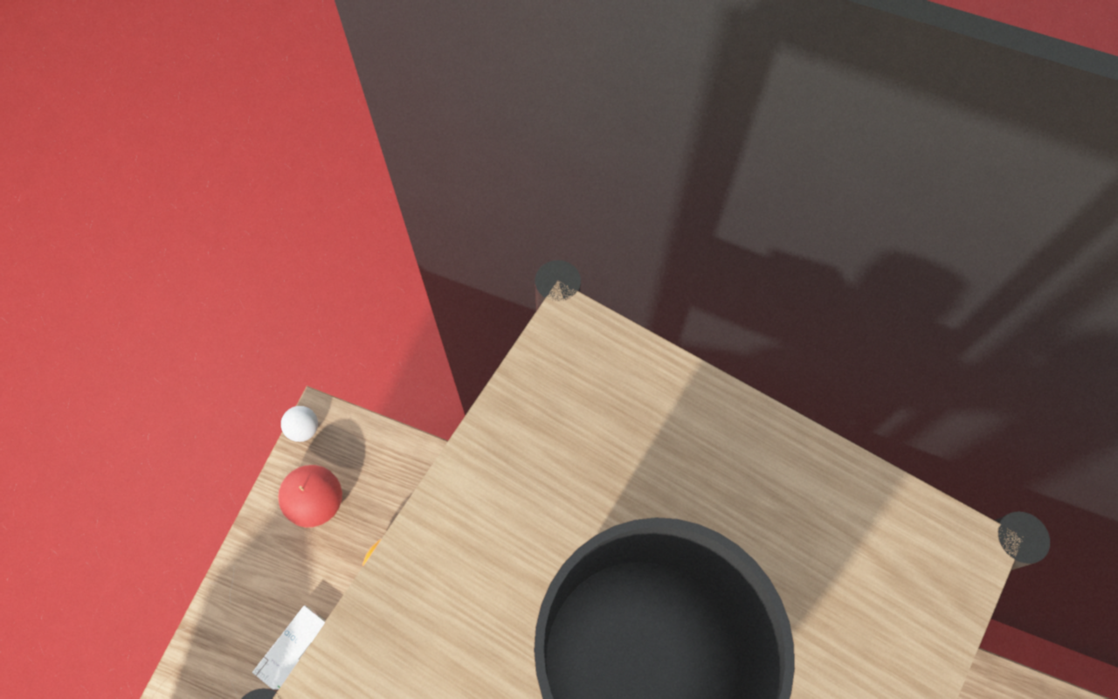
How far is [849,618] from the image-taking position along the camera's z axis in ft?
1.139

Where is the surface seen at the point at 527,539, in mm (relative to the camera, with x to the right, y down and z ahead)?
(-13, 77, 358)

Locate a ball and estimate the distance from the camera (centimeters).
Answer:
(300, 424), 98.3 centimeters

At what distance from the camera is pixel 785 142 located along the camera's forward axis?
0.753 meters

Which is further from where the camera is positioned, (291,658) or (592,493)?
(291,658)

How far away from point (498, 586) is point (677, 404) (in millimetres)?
107

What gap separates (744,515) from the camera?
14.26 inches

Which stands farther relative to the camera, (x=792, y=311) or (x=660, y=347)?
(x=792, y=311)

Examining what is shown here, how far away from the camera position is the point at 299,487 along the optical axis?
93.2cm

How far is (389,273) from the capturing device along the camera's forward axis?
2.117 meters

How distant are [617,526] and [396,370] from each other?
1.786m

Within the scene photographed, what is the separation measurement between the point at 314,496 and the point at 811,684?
0.691 m

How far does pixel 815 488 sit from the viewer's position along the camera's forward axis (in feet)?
1.202

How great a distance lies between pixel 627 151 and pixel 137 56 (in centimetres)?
200.6

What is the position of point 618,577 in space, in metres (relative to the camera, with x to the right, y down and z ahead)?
(0.024, 0.090, 0.349)

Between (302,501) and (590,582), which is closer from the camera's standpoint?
(590,582)

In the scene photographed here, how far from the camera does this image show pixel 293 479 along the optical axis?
93.9 centimetres

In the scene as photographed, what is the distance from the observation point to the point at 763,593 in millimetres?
279
